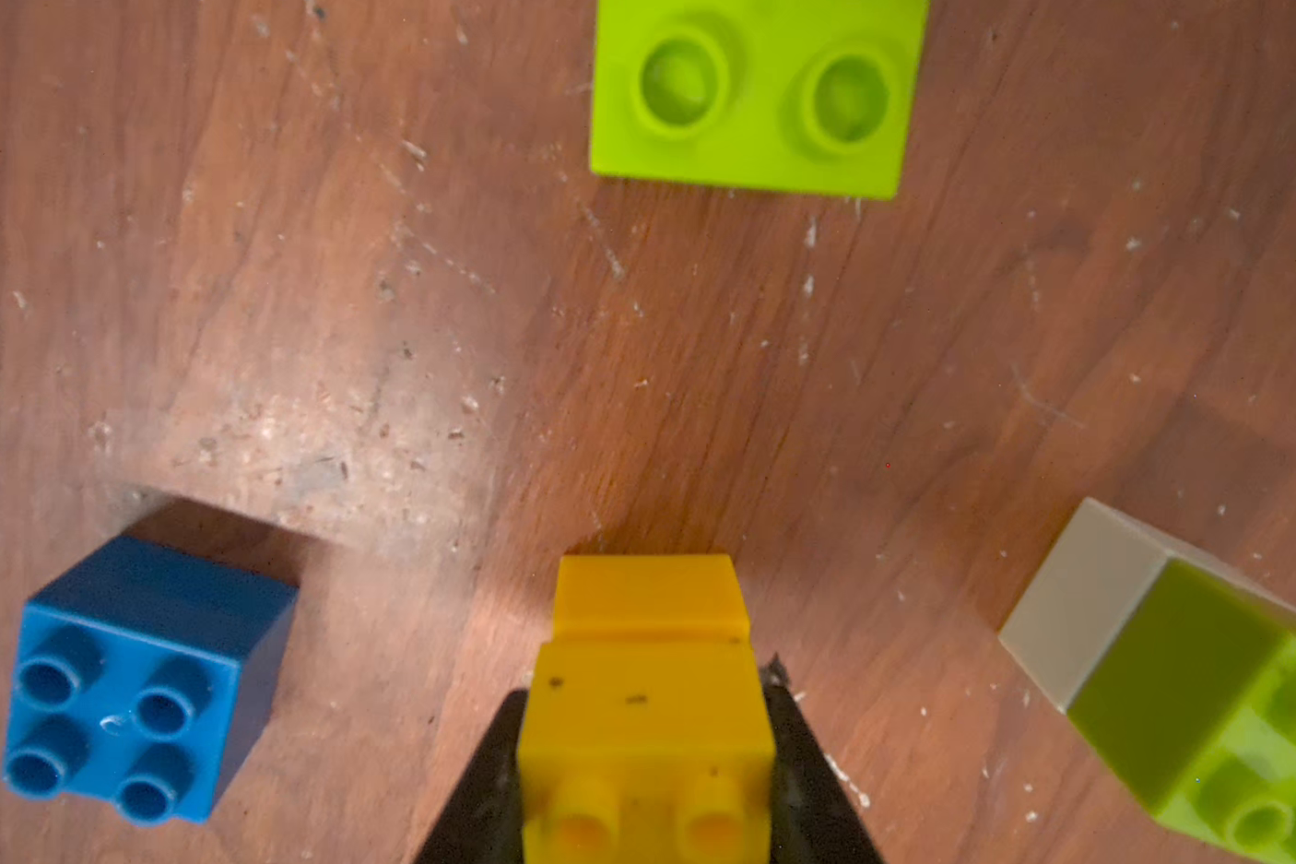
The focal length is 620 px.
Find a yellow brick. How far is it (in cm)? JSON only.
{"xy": [619, 597], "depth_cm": 10.1}
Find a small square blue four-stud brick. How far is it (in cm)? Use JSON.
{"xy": [152, 635], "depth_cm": 9.4}
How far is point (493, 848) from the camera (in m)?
0.069
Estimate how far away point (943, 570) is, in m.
0.119
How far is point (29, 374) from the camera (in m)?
0.100
